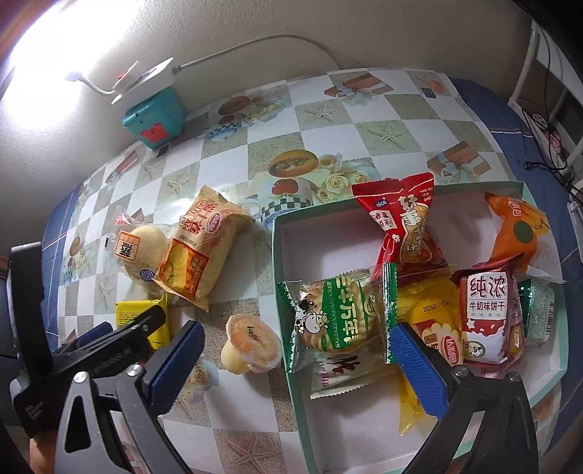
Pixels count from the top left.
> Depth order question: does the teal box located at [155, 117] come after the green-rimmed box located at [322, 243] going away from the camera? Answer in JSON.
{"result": true}
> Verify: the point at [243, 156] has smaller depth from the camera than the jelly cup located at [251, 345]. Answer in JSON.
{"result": false}
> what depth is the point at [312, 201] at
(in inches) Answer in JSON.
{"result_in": 8.3}
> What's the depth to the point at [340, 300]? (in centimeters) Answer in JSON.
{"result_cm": 13.7}
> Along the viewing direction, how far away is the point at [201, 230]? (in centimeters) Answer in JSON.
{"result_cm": 17.7}
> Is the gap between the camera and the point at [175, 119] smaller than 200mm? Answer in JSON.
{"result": false}
